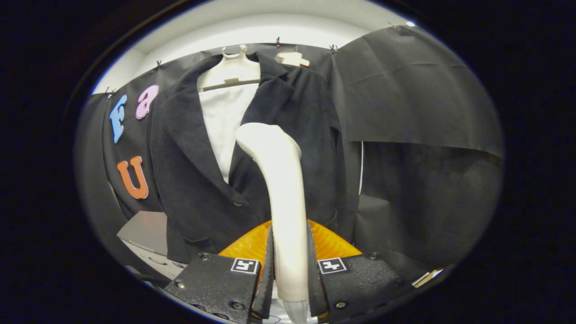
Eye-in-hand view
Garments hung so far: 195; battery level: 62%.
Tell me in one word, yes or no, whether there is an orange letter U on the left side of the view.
Yes
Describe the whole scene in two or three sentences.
A dark jacket hangs on a hanger in front of black fabric, with colorful letters on the left. In the foreground, a gripper with black and orange parts holds a long, curved, cream-colored object. The view is a round, wide-angle image with black around its edges.
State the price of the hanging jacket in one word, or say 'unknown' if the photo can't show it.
Unknown
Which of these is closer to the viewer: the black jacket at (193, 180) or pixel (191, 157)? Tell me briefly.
It's pixel (191, 157).
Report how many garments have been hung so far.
195 garments
